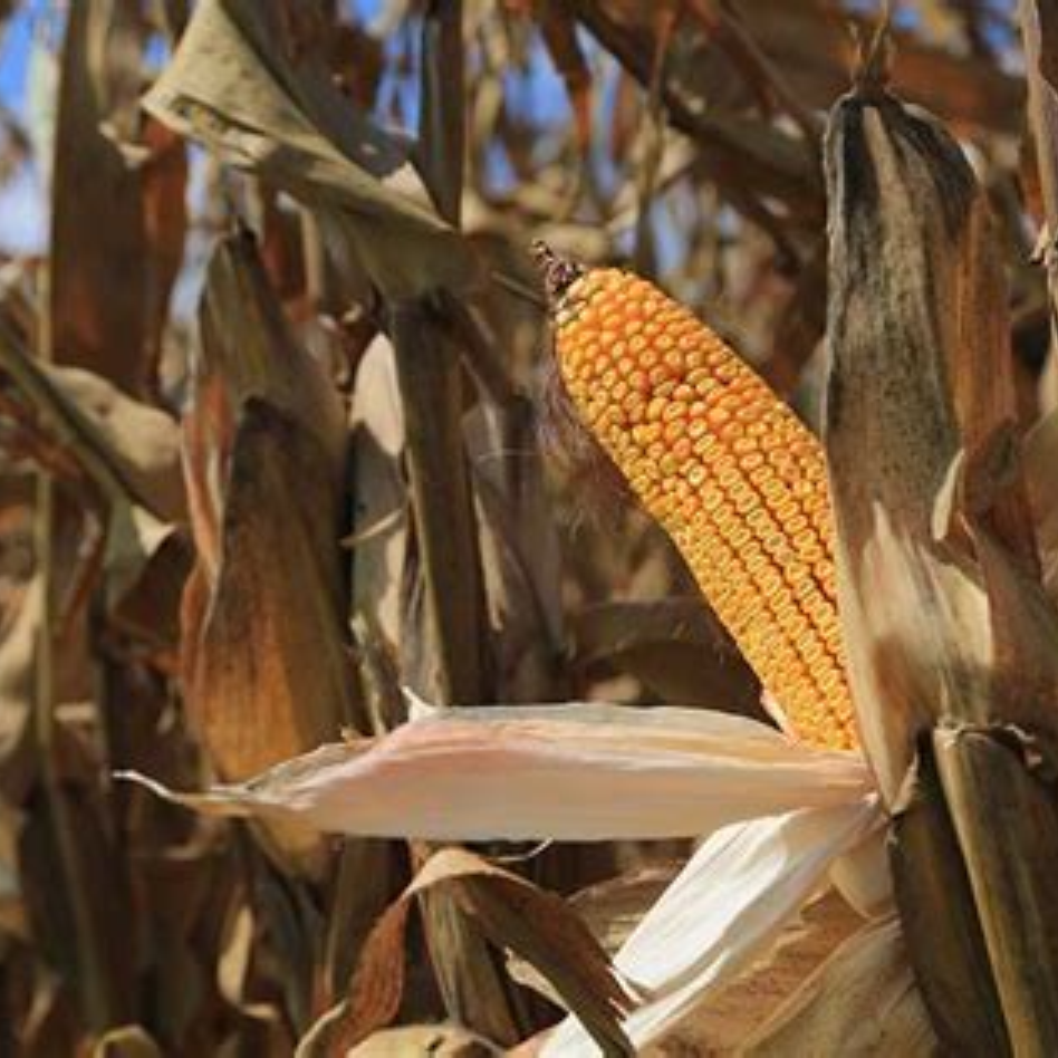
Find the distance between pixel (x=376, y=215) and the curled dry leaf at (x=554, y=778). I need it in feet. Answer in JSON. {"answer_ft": 1.0}
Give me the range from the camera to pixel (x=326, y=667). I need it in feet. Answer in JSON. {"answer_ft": 4.2}
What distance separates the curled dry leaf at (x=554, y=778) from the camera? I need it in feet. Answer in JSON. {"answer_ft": 3.2}
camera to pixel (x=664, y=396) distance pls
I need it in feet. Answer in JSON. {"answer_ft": 3.3}
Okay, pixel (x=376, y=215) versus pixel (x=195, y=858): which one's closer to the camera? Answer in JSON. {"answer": "pixel (x=376, y=215)"}
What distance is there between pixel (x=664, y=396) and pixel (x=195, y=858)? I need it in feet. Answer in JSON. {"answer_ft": 2.2}
